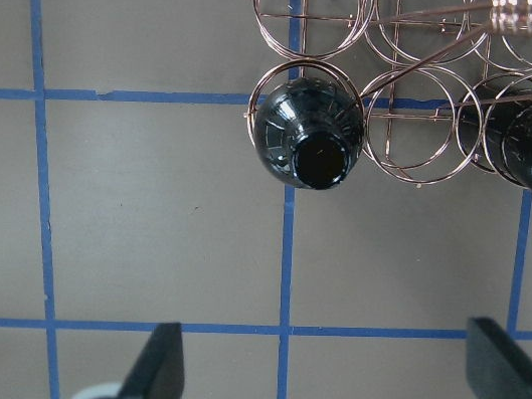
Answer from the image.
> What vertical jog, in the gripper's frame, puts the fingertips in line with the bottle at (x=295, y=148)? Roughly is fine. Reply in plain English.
The up/down move of the end effector in its own frame that lines it up with the bottle at (x=295, y=148) is 6 cm up.
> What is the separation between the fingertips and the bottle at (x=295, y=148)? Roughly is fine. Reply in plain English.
Right now, the bottle at (x=295, y=148) is 8 cm from the gripper tips.
